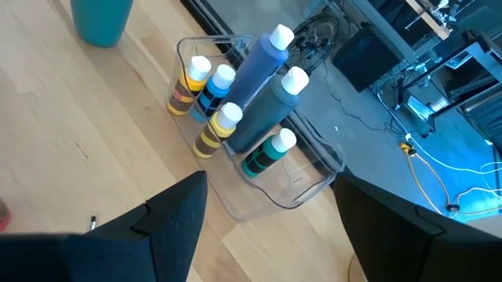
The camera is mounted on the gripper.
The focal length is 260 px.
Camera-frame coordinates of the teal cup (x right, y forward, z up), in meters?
[-0.199, 0.335, 0.164]
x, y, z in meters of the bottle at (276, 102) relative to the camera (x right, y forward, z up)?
[0.033, 0.319, 0.046]
